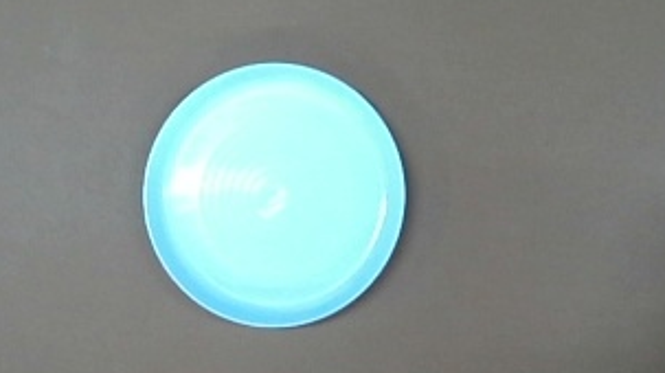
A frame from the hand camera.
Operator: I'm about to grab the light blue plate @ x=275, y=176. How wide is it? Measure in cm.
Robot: It measures about 18.5cm.
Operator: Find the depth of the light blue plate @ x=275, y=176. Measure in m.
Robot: 0.612m from the camera.
